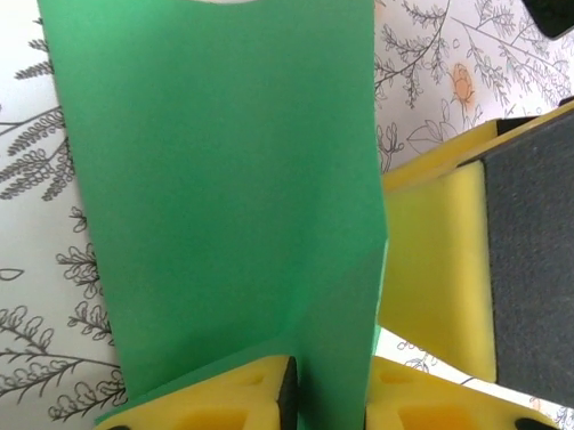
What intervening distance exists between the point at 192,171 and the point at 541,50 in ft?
0.90

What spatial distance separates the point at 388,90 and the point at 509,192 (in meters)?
0.12

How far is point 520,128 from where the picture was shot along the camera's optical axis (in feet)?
0.26

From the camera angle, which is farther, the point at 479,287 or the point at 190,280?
the point at 190,280

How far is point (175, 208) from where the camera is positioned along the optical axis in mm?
108

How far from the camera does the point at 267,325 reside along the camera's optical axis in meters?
0.11

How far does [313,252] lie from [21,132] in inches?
2.57

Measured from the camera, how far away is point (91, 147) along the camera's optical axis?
0.10 metres

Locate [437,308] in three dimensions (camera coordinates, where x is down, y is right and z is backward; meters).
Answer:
(0.016, 0.025, -0.073)

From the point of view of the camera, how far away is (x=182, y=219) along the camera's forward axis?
108 mm

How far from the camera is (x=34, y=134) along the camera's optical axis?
96 mm

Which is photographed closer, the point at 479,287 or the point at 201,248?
the point at 479,287

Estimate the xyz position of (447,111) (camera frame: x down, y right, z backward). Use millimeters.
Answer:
(-47, 73, -198)

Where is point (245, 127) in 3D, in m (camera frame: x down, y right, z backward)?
(-0.022, -0.010, -0.112)

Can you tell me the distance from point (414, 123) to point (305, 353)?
12.0 cm

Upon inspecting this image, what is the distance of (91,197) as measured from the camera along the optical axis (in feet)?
0.33

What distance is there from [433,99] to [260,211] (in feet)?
0.39

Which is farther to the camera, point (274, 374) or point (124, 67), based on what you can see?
point (124, 67)

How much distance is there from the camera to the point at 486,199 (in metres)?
0.07

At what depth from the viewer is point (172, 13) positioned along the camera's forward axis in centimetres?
11.5

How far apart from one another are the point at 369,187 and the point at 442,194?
0.042 feet
